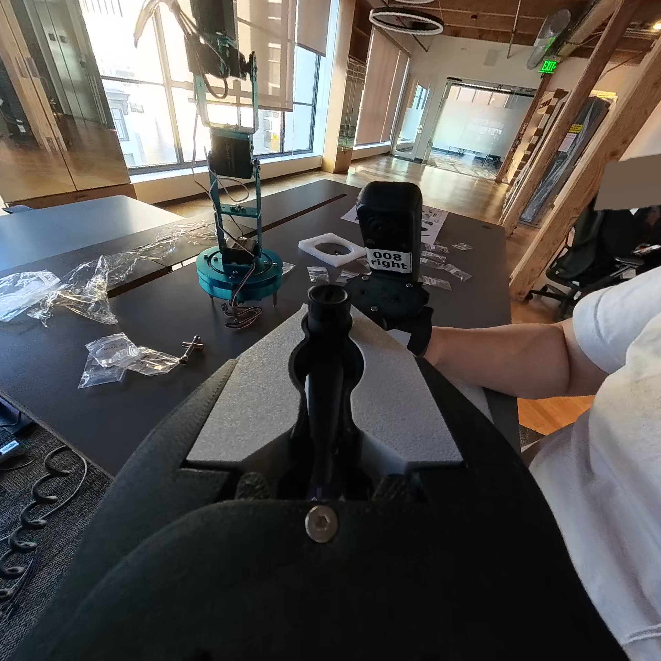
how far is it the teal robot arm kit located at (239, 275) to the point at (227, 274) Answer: About 1.6cm, straight-line.
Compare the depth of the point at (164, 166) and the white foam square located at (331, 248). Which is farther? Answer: Probably the point at (164, 166).
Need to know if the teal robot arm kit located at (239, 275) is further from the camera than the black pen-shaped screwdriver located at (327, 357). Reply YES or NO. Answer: YES
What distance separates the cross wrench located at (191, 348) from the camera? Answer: 35.1cm, roughly.
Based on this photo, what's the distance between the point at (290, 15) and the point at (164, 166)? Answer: 313.9cm or so.
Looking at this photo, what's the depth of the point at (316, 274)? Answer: Roughly 55.5cm from the viewpoint.
